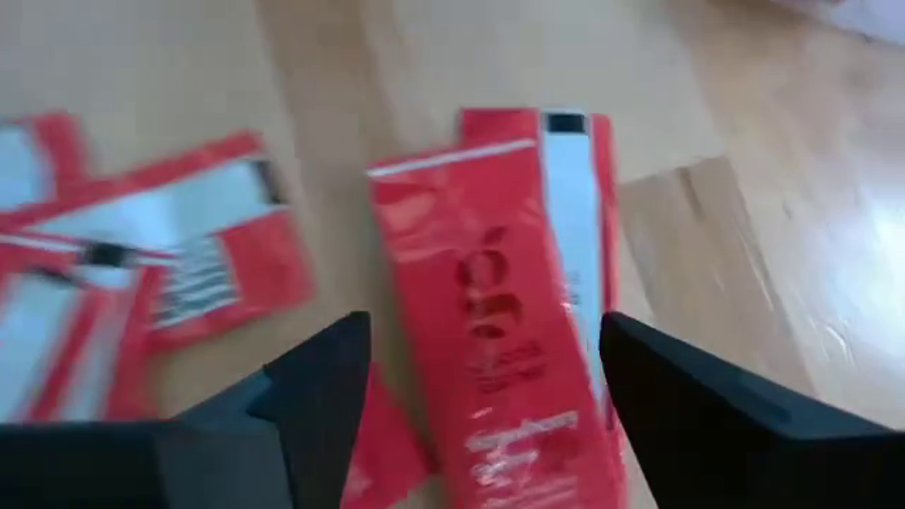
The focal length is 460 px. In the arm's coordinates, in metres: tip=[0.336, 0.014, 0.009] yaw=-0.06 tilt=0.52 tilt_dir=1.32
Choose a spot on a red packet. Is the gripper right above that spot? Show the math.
Red packet: pixel (488, 299)
Where the gripper would land: (482, 332)
Offset right in the picture ≈ 0.001 m
Offset up in the picture ≈ 0.009 m
Picture right, in the arm's axes = (cos(yaw), sin(yaw)) = (cos(-0.06), sin(-0.06)) = (0.998, -0.060)
Picture up, in the arm's axes = (-sin(yaw), cos(yaw)) = (0.060, 0.998)
Move = offset right * picture right + offset up * picture up = 0.001 * (0.998, -0.060) + 0.009 * (0.060, 0.998) = (0.002, 0.009) m
Goal = tip + move = (0.336, 0.014) + (0.002, 0.009) = (0.338, 0.023) m
Length of the move = sqrt(0.002^2 + 0.009^2) = 0.009 m
Lined up (within 0.02 m)? 0.009 < 0.02, so yes
